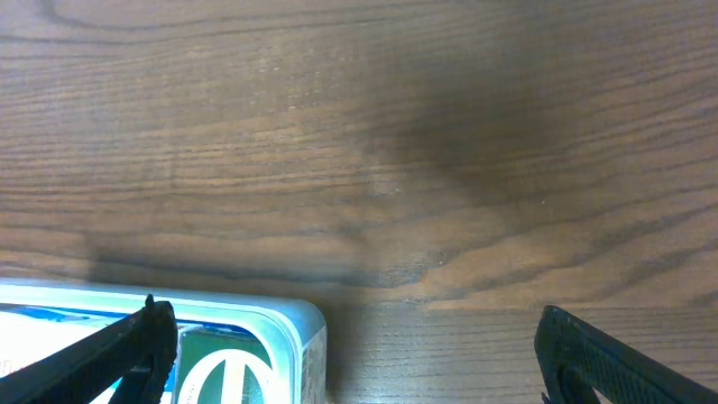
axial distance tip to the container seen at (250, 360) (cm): 5
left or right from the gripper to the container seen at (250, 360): left
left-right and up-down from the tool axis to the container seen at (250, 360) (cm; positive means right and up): [-5, -7]
